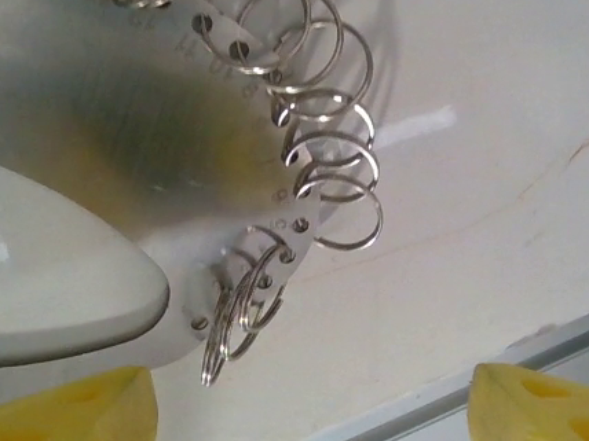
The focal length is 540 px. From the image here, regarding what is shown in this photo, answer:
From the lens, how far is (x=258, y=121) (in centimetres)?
12.5

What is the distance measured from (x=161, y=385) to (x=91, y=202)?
5.5 centimetres

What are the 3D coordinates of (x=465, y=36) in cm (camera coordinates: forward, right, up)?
(13.5, 4.4, 4.7)

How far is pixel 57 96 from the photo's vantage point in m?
0.109

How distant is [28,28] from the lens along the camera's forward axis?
10.3 cm

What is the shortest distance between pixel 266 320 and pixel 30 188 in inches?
2.63

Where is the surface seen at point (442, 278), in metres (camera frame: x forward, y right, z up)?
(0.164, 0.045, -0.017)

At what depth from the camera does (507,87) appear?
0.145 meters

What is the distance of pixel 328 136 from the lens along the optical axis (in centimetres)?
13.3

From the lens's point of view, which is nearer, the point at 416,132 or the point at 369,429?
the point at 416,132

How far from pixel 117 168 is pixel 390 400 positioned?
0.114 metres

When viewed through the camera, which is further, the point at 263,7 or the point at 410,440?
the point at 410,440

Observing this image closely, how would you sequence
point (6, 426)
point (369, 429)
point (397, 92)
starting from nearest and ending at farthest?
point (6, 426)
point (397, 92)
point (369, 429)

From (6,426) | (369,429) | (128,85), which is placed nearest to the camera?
(6,426)

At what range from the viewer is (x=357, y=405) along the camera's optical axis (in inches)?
6.79

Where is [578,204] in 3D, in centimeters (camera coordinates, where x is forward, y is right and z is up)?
(17.0, 9.1, 0.5)

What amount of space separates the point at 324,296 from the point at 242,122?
0.055 meters

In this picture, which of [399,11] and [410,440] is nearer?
[399,11]

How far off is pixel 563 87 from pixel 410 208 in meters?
0.057

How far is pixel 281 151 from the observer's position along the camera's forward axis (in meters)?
0.130

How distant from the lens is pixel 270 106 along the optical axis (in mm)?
125

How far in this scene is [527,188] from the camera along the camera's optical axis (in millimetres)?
161

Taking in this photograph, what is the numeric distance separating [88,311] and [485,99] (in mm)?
115
